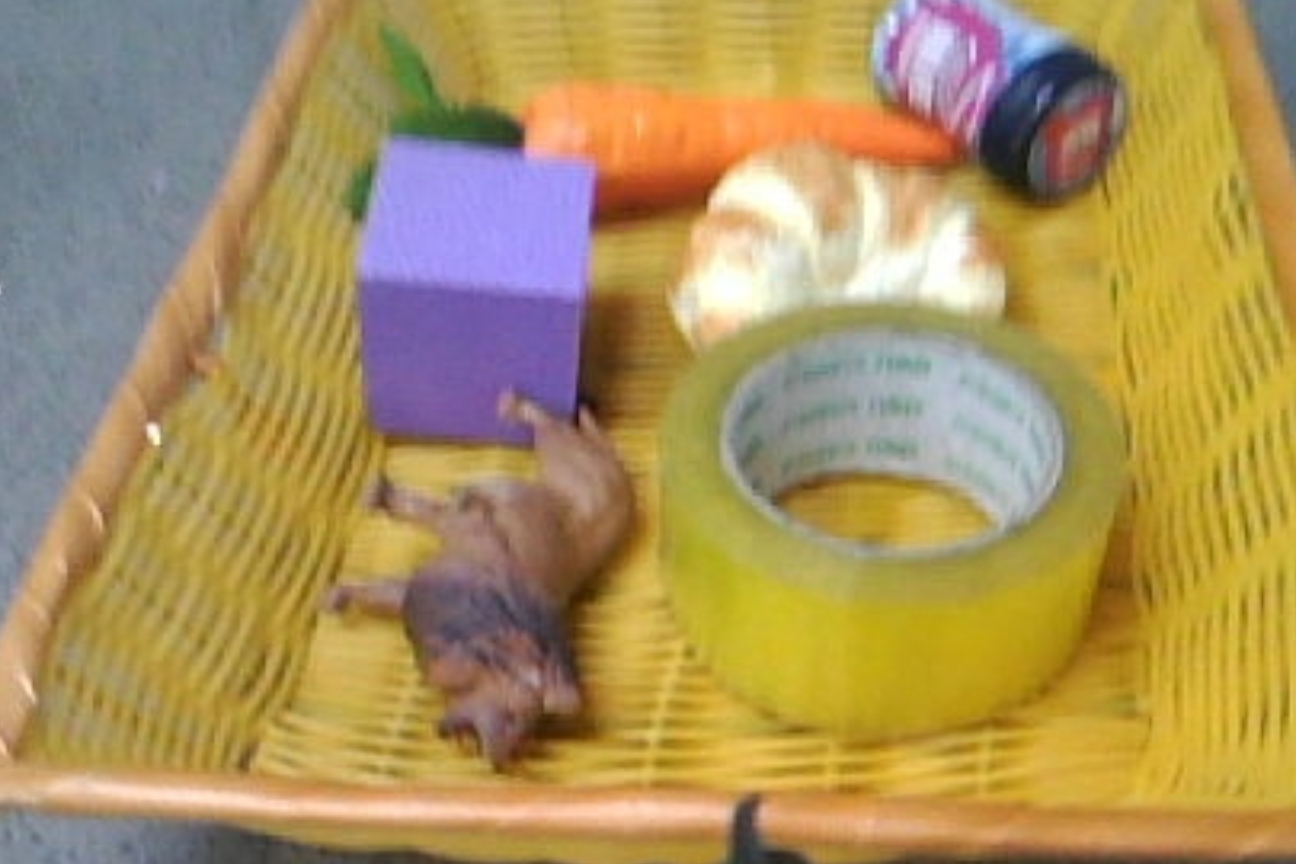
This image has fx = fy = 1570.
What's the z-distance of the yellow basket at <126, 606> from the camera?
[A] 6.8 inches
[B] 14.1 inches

B

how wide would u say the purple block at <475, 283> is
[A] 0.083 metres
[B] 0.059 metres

B

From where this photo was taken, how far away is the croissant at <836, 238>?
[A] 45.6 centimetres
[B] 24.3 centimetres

A

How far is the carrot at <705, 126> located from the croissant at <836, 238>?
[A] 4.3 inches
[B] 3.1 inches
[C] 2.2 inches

B

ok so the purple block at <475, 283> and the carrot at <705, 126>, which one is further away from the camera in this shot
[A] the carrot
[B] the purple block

A

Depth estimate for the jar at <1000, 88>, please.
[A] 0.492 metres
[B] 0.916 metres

A

